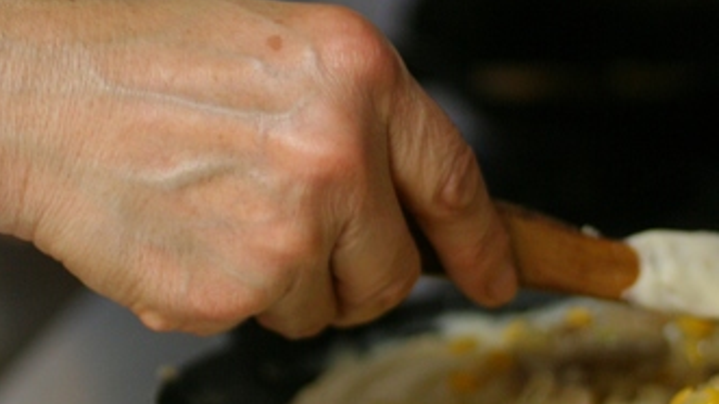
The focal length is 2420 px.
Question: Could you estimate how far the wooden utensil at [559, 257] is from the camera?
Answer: The wooden utensil at [559, 257] sits 539 millimetres from the camera.

